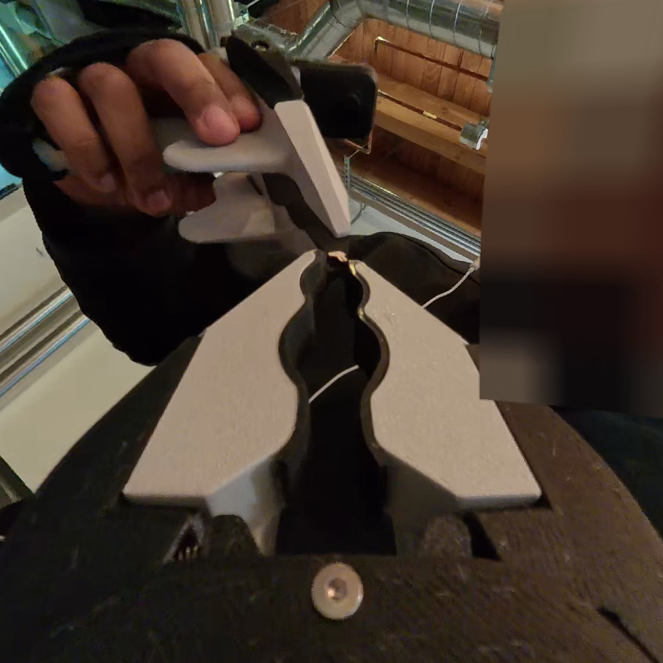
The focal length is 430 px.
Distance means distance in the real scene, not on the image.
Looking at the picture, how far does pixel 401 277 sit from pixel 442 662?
1.022 feet

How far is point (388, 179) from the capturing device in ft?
10.939

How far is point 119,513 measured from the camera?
0.065 meters

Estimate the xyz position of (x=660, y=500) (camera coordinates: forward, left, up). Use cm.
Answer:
(23.5, -18.0, -9.1)

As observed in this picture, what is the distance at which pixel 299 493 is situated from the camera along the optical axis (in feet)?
0.246

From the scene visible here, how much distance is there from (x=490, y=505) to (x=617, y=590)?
1.7cm

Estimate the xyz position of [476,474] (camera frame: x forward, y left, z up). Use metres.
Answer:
(0.069, -0.023, -0.022)

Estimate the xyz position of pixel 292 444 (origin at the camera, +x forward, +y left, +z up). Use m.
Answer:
(0.074, 0.006, -0.019)

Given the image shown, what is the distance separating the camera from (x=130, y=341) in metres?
0.368

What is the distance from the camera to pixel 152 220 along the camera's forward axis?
0.287 metres

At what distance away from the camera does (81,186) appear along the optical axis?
0.729 feet

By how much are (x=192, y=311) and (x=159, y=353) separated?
5.5 cm

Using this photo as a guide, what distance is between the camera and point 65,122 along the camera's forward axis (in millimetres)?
177

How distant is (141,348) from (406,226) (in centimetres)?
304.7

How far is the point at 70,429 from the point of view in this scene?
2612mm

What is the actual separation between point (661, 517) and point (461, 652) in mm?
251

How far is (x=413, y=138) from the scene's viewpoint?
2.777 m
